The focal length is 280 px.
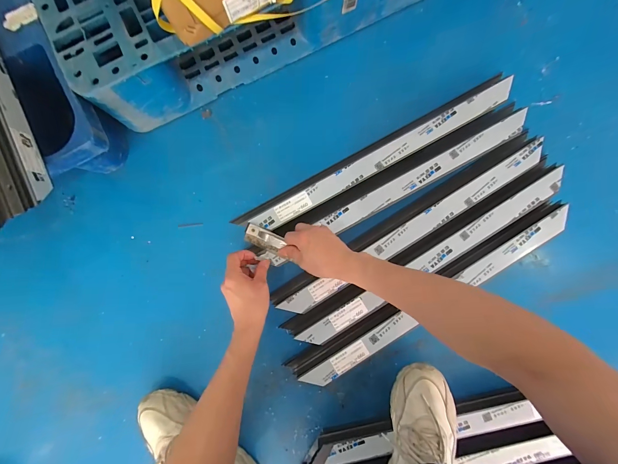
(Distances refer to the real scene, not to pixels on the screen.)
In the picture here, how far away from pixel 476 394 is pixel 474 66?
67.4 cm

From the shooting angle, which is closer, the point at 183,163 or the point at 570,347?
the point at 570,347

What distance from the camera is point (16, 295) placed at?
0.585 meters

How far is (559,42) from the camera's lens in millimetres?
595

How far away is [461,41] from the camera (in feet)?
1.955

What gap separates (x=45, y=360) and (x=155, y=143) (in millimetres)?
530

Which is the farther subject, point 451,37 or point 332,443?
point 451,37

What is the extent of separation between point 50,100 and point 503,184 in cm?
83.3

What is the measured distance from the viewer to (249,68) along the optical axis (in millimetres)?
571

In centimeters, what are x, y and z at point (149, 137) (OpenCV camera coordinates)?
(-33.8, -20.0, 58.7)

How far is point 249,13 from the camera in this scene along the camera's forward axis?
434mm

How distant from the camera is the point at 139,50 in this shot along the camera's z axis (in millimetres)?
442

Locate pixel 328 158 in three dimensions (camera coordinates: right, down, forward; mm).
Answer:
(39, -151, 570)

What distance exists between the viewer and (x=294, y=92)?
1.913 ft

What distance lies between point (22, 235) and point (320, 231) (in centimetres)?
62.8

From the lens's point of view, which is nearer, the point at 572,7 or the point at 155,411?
the point at 155,411

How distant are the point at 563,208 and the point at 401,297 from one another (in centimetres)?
40.7

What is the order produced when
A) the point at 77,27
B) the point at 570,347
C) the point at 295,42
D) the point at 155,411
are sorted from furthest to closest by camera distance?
1. the point at 295,42
2. the point at 155,411
3. the point at 77,27
4. the point at 570,347

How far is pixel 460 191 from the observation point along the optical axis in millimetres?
529

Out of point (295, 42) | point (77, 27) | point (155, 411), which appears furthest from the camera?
point (295, 42)

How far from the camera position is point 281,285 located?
0.571m

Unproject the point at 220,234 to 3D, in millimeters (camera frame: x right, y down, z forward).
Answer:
(-184, 4, 577)

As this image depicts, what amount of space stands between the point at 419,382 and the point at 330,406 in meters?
0.191
